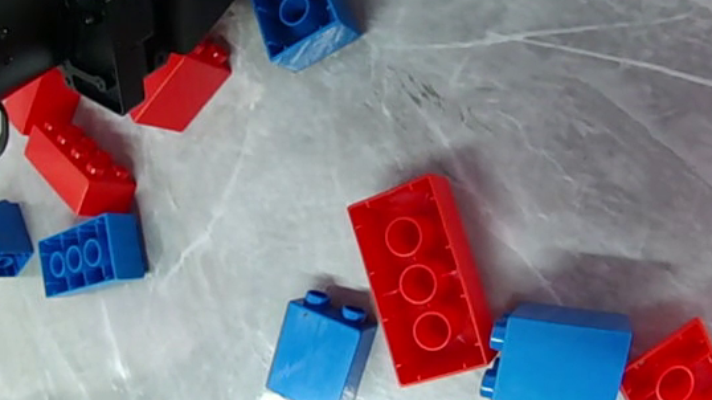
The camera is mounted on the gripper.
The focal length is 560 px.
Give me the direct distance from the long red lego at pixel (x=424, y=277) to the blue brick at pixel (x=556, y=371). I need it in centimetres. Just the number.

6

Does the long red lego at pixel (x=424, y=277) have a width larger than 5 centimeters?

No

